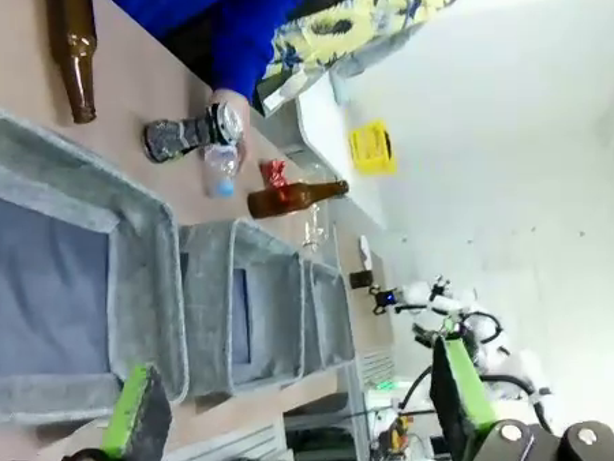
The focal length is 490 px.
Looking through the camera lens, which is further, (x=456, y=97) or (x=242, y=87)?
(x=456, y=97)

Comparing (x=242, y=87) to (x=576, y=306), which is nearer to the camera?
(x=242, y=87)

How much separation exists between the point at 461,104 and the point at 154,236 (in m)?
2.666

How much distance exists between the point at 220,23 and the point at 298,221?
560mm

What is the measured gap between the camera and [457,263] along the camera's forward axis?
3.333 metres

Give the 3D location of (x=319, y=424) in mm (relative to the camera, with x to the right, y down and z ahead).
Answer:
(63, 849, 2056)

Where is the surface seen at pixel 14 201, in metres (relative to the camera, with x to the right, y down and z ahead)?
(-0.265, -0.027, 0.396)

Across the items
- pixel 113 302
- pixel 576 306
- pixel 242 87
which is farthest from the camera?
pixel 576 306

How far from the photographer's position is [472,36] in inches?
87.57

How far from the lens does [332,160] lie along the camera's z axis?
1.764m

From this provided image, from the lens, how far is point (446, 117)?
9.813 ft

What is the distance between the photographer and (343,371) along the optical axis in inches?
82.23

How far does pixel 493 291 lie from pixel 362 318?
1.386m

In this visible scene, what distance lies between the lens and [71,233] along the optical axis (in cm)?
46.5

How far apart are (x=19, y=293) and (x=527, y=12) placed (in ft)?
7.818

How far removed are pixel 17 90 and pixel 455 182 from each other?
3309 millimetres

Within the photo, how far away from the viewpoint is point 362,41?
3.546 ft

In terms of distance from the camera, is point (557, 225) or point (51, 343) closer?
point (51, 343)

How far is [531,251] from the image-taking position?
3.169m

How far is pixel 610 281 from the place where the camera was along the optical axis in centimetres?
294.1

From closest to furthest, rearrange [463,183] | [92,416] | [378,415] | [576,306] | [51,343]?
[92,416] → [51,343] → [378,415] → [576,306] → [463,183]

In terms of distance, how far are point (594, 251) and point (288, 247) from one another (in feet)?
9.872

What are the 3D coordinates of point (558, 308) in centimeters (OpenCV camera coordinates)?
(171.3, 52.5, 304.6)
